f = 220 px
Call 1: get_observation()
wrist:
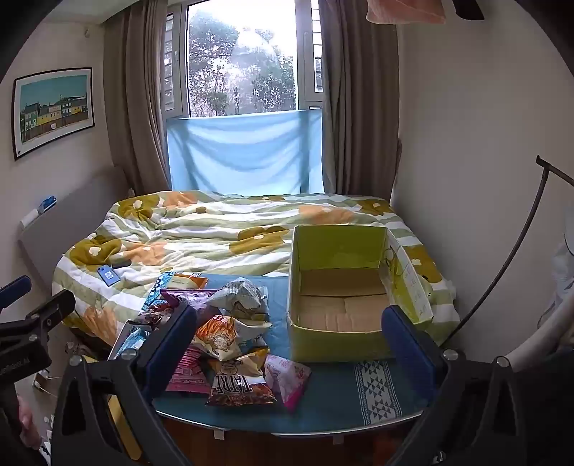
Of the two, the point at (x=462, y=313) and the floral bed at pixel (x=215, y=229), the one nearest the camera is the point at (x=462, y=313).
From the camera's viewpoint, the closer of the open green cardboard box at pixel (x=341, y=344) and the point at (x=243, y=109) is the open green cardboard box at pixel (x=341, y=344).
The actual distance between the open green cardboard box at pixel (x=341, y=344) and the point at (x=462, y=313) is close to 809 mm.
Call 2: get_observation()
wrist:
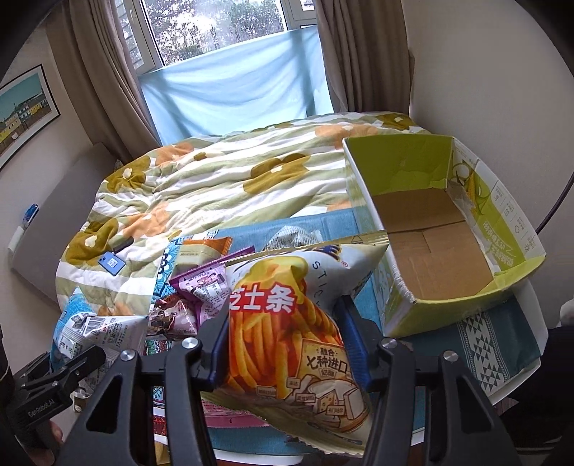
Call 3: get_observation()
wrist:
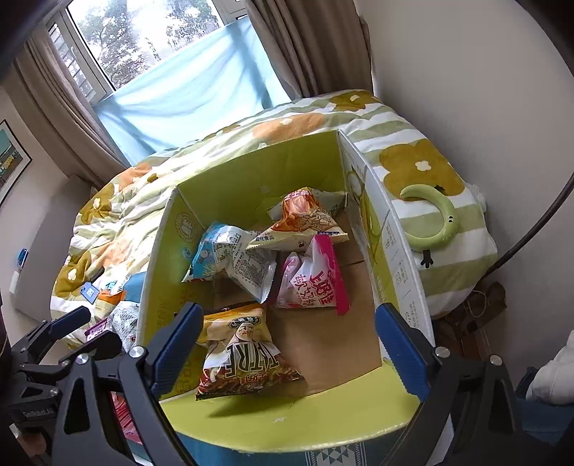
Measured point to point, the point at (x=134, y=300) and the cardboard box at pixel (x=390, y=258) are 451 mm apart.
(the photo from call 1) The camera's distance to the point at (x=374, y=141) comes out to 1358 mm.
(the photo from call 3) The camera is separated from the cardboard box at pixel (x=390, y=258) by 169 mm.
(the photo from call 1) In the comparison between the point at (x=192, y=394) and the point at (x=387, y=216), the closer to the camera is the point at (x=192, y=394).
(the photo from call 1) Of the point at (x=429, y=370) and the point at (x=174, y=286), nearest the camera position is the point at (x=429, y=370).
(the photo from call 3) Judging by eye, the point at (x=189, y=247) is 278 mm from the camera.
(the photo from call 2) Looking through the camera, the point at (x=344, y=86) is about 1023 mm away.
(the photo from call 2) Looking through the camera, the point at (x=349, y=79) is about 963 mm away.
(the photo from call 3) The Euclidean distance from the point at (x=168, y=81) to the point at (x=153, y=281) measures 1354 mm.
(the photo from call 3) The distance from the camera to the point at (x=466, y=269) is 381 mm.
